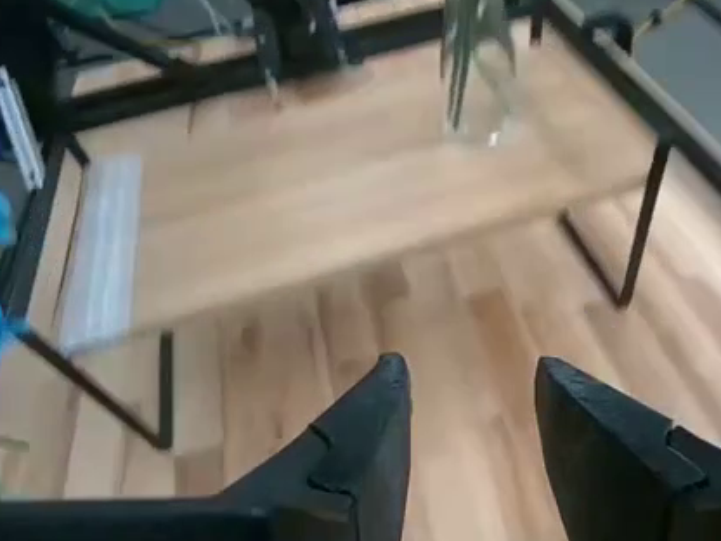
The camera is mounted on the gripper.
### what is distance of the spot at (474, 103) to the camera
About 18.0 inches from the camera.

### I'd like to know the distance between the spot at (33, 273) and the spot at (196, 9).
I get 116.4 inches.

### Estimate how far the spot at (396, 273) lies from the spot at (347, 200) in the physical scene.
Somewhere around 6.1 inches.

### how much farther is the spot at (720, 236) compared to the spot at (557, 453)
Around 15.9 inches deeper.

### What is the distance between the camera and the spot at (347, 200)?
Roughly 16.1 inches from the viewpoint.

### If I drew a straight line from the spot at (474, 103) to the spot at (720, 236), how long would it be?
It comes to 10.6 inches.

